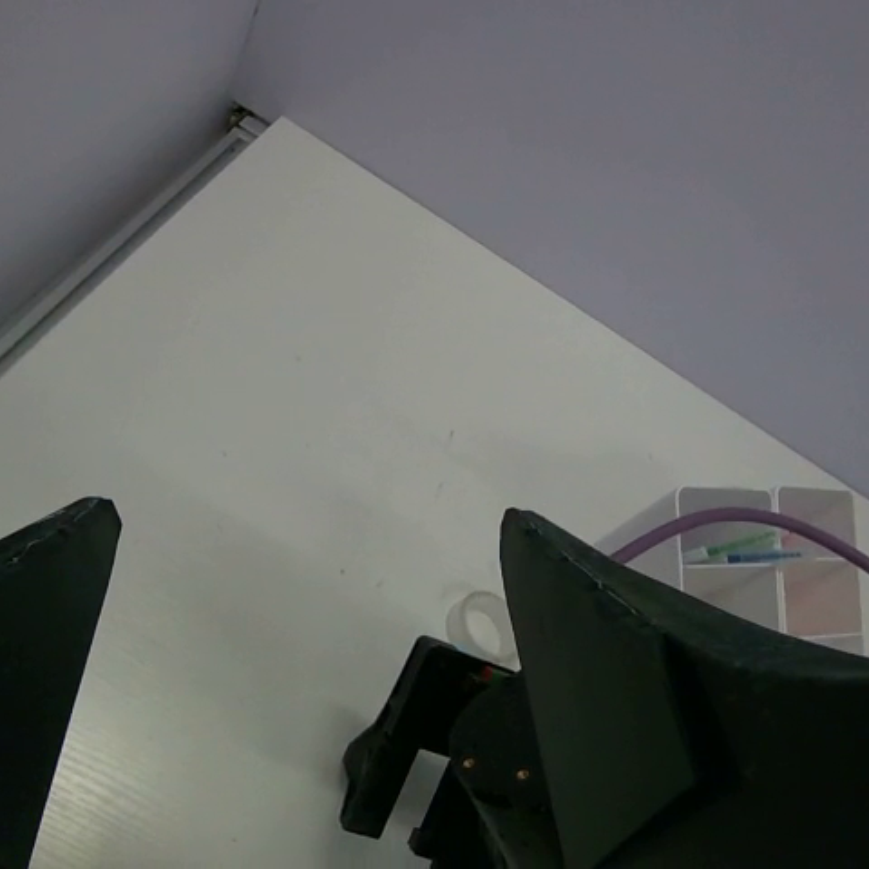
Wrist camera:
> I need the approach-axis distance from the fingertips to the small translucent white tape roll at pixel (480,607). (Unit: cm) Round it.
15 cm
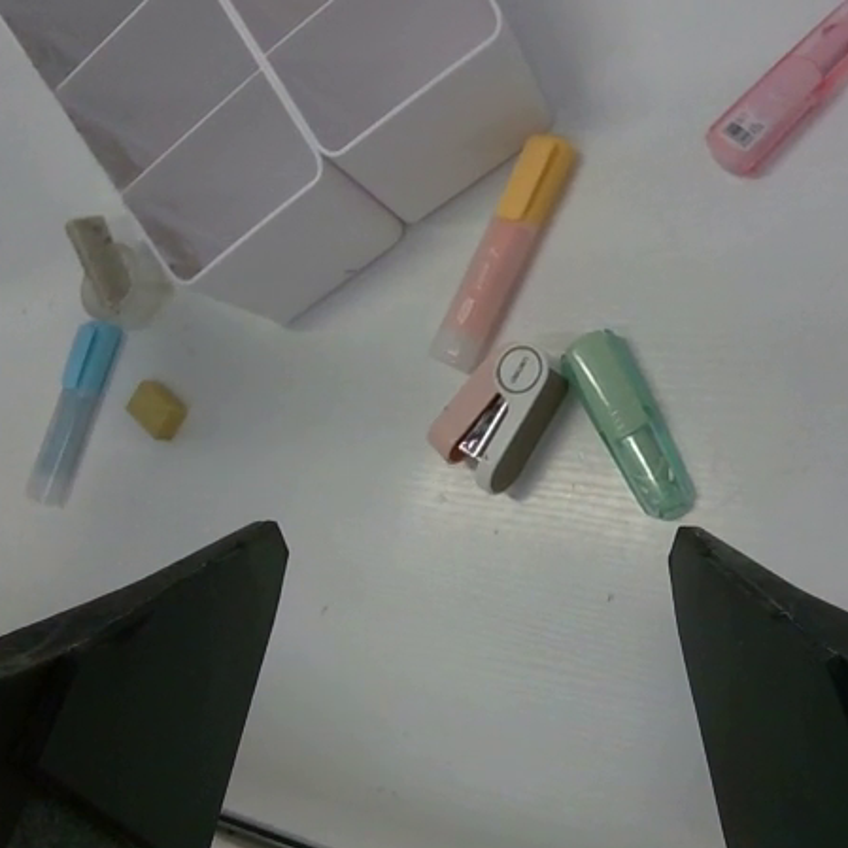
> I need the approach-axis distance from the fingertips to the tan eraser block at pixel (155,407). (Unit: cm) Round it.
21 cm
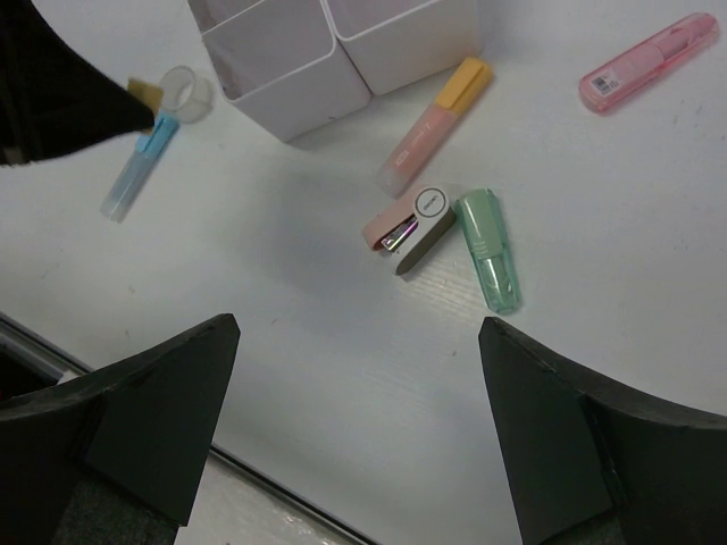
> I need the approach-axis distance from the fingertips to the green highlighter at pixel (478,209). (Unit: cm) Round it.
14 cm
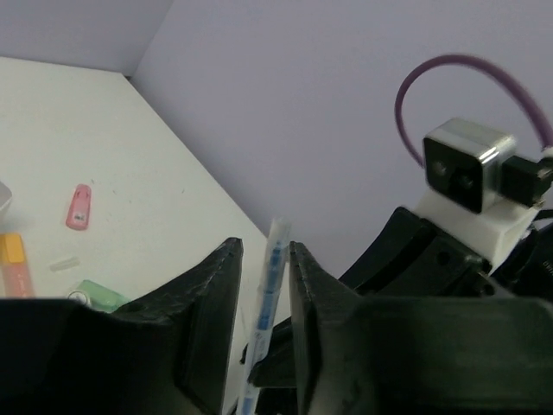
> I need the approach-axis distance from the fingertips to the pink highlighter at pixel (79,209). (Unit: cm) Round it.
22 cm
